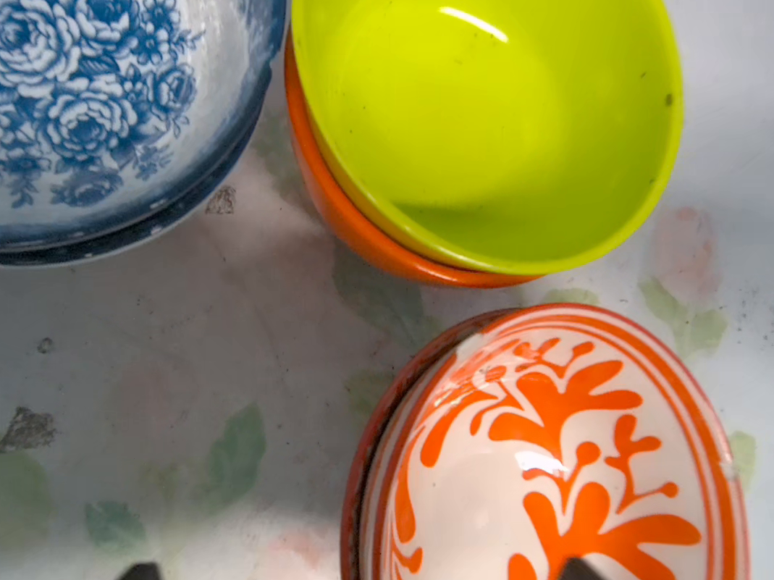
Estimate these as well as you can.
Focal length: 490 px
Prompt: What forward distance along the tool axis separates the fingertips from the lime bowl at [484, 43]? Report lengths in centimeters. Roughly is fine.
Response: About 12 cm.

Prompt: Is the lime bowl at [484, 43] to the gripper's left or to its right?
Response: The lime bowl at [484, 43]? right.

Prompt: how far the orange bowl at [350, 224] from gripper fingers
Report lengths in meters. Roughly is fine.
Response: 0.08 m, roughly.

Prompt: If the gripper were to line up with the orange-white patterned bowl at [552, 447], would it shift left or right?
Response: For the orange-white patterned bowl at [552, 447], it's right.

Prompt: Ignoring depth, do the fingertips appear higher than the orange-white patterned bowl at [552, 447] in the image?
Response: No.

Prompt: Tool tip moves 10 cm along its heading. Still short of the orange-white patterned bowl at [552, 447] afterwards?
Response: no

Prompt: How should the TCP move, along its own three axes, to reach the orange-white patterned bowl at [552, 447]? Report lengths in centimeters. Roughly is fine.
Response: It's 7 cm right, 3 cm down and 6 cm forward in the gripper's frame.

